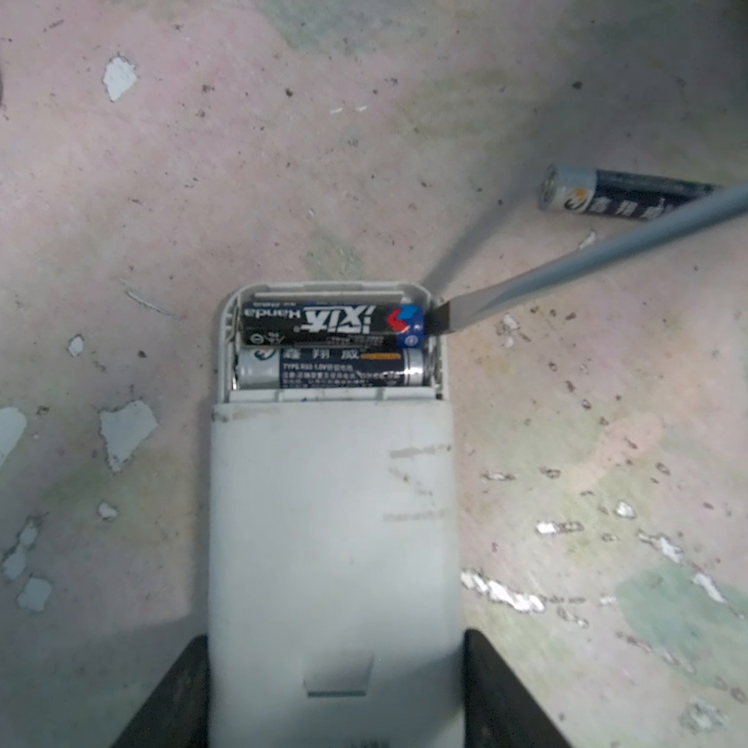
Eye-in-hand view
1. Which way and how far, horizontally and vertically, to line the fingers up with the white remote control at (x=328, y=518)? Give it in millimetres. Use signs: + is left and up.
[+0, +30]
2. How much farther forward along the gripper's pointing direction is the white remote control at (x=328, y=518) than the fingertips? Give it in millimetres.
6
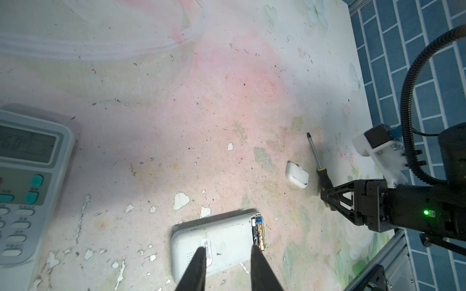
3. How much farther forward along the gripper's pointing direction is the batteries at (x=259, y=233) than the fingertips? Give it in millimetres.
106
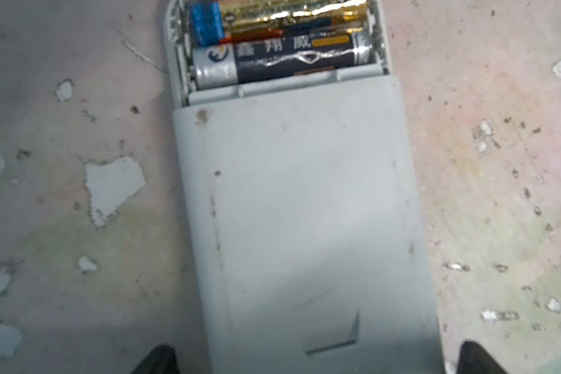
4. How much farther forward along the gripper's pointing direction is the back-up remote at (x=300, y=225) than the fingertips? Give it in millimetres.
9
